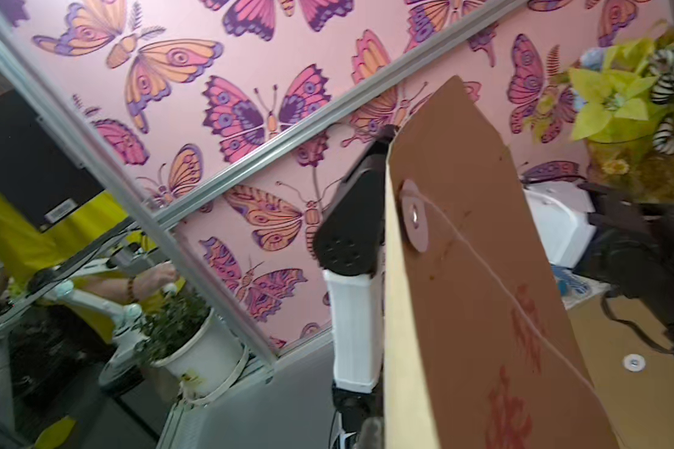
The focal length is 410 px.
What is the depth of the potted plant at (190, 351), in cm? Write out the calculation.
Real span ≈ 22.5 cm
Opposite edges: (155, 311), (224, 390)
Apparent span = √((224 − 155)² + (390 − 311)²) = 105 px
Distance from the camera = focal length × real span ÷ apparent span = 410 × 22.5 ÷ 105 = 87.9 cm
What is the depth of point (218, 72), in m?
0.70
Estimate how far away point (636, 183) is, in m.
0.65
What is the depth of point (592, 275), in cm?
36.5
